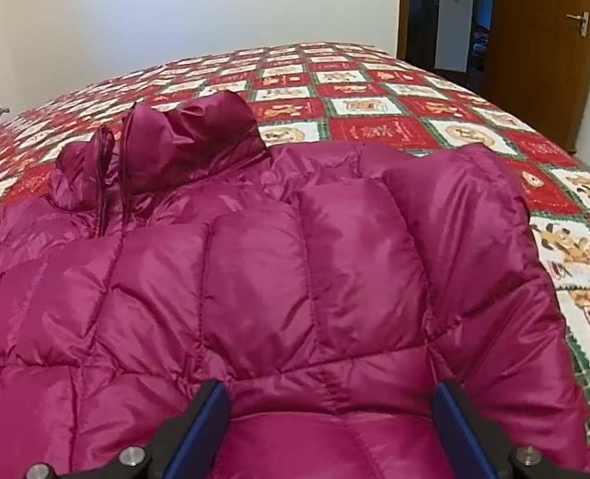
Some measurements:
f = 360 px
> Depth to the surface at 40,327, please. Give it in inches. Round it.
5 inches
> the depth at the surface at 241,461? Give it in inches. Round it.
4 inches
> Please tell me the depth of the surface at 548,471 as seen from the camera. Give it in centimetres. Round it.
5 centimetres
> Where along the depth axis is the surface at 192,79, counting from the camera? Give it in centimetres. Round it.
65 centimetres
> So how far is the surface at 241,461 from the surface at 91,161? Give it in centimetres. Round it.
21 centimetres
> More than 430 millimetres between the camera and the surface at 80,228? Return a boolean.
false
